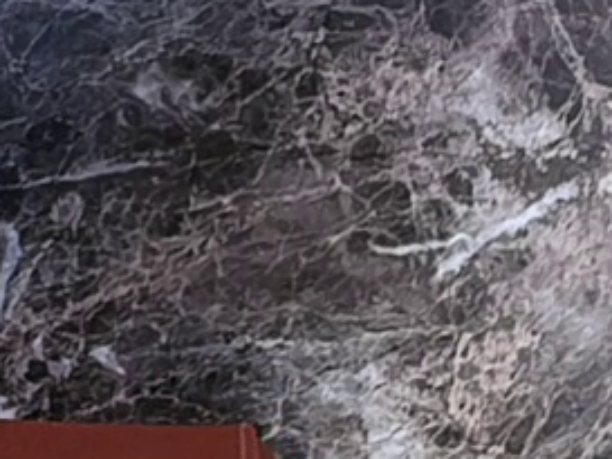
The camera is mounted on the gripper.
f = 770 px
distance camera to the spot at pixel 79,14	0.180 meters
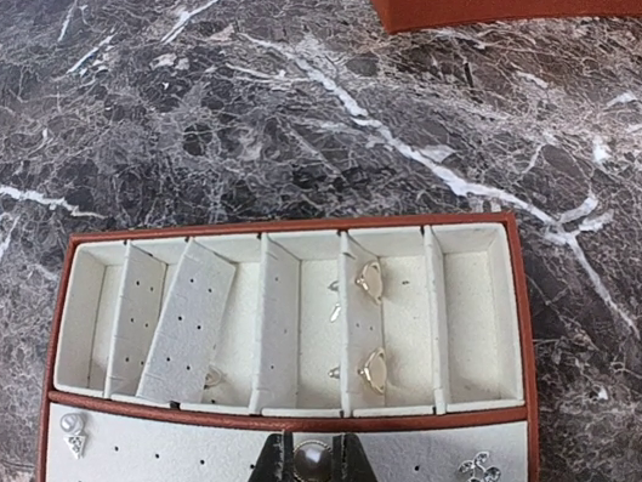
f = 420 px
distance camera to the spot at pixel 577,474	0.103 meters
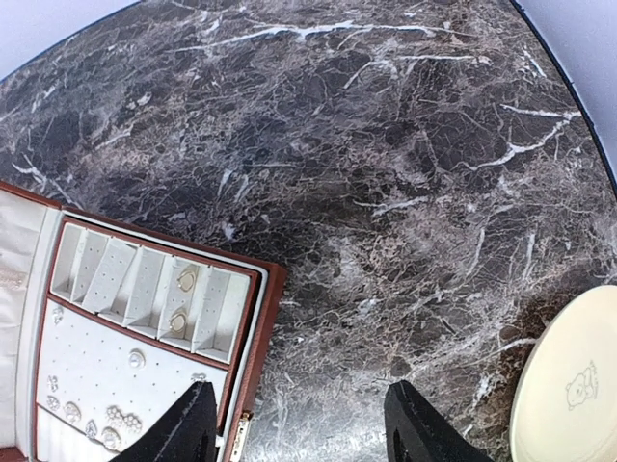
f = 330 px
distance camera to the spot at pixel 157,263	0.193 meters
